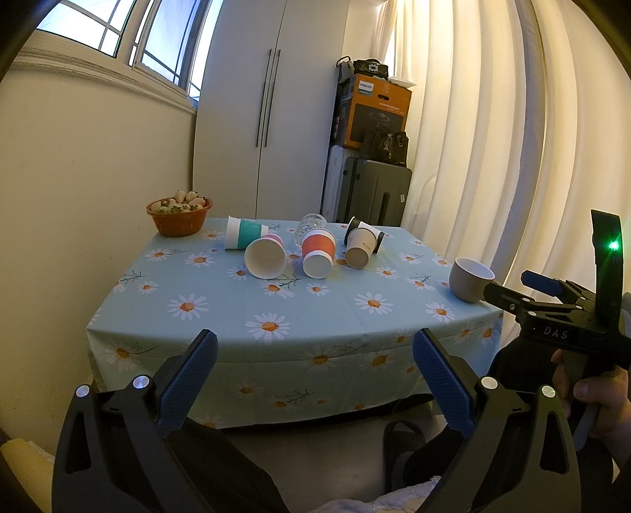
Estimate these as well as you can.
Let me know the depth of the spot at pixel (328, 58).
about 4.4 ft
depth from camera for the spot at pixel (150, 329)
about 0.9 ft
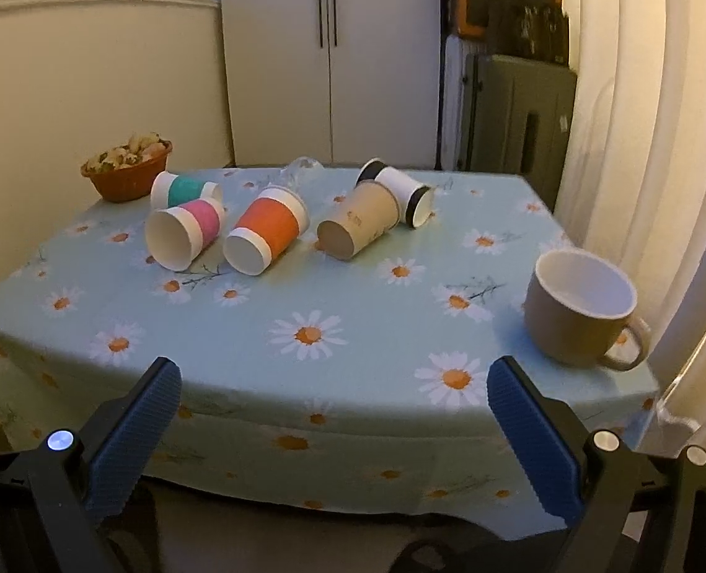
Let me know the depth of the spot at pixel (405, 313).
about 1.2 ft
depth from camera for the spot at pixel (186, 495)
about 1.9 ft
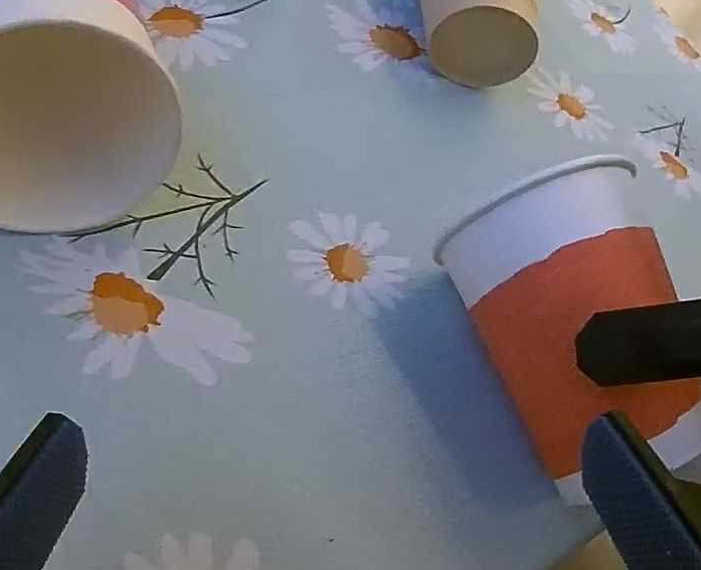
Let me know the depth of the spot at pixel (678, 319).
about 0.4 ft
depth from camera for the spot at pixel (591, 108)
about 1.0 ft
